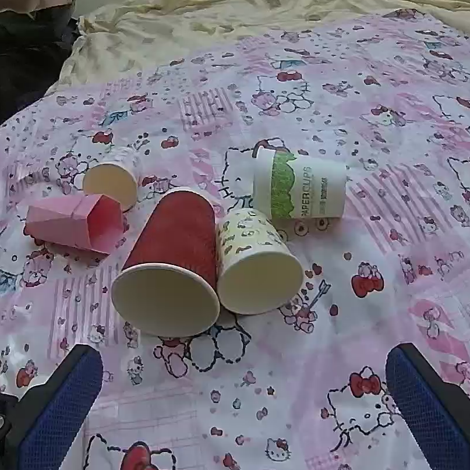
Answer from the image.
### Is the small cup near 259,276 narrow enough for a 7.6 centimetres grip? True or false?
True

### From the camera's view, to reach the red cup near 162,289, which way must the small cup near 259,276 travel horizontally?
Left

